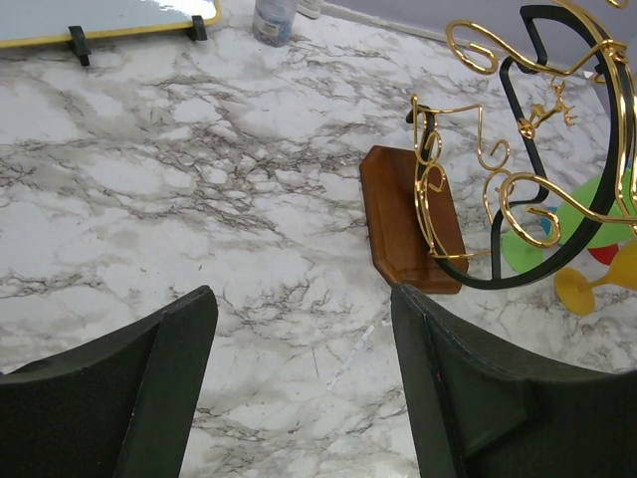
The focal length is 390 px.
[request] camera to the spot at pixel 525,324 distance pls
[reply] about 20.5 in
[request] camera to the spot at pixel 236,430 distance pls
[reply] about 14.1 in
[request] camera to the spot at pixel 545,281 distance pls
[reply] about 22.2 in
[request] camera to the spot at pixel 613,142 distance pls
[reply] about 10.7 in
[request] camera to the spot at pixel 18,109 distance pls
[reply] about 16.4 in
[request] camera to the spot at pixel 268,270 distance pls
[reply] about 17.1 in
